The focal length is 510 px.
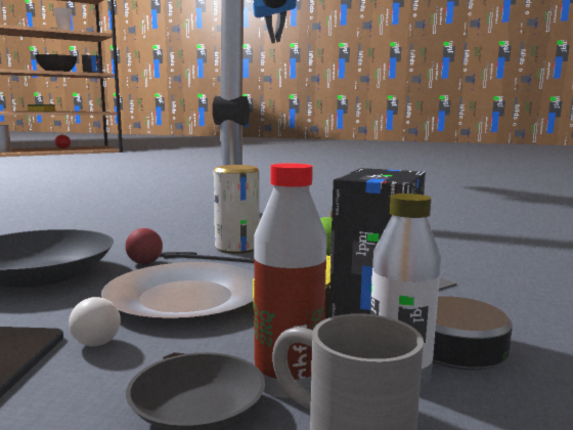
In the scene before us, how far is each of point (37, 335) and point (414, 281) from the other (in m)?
0.331

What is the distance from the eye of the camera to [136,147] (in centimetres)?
251.4

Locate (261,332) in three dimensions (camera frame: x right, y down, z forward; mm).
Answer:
(-18, 86, 376)

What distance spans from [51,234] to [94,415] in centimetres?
42.6

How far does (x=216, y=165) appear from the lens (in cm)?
183.3

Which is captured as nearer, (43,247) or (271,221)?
(271,221)

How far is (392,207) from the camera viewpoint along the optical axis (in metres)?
0.384

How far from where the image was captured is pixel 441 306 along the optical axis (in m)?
0.462

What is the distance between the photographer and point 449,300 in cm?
47.7

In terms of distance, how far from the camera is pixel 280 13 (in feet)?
4.140

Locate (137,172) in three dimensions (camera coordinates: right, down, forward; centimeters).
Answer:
(-46.6, -13.3, 161.6)

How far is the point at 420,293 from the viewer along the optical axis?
376 mm

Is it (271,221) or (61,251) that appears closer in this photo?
(271,221)

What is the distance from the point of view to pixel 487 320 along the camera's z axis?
0.432 metres

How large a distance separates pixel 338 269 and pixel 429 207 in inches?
4.24

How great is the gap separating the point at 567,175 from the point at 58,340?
1.663 m

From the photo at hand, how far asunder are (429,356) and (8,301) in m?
0.441

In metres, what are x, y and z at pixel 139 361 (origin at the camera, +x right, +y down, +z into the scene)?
(-0.123, 0.123, 0.428)

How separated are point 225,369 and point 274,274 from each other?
0.091 meters

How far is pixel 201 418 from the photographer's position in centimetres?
34.4
